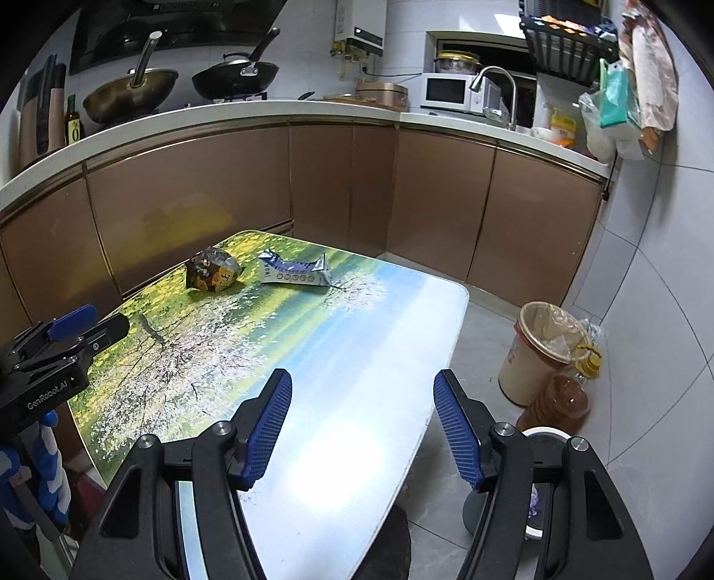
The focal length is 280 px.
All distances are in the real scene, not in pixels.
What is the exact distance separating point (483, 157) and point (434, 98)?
772 millimetres

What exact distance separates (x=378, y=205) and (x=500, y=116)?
0.85 m

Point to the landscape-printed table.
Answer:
(312,357)

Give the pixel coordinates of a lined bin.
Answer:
[541, 348]

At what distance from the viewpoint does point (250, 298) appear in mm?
437

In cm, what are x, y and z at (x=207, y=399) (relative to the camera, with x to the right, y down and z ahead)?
(-18.5, 11.3, 27.7)

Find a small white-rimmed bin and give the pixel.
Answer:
[541, 486]

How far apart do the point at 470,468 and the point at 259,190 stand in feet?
2.58

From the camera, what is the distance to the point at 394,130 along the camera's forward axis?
1033 mm

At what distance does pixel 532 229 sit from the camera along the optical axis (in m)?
0.90

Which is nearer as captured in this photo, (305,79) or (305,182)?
(305,182)

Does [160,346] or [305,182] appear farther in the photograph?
[305,182]

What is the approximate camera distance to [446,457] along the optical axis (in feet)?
2.13

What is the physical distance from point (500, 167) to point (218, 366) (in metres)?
1.09

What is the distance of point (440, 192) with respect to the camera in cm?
108.2

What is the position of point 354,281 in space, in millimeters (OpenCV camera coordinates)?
(-14, -41, 492)

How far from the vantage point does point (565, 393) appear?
1.831ft

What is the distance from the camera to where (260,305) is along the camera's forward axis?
424 mm

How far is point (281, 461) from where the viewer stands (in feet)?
0.76

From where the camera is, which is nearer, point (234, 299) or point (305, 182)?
point (234, 299)

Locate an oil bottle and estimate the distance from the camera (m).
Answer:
(564,394), 0.555 m
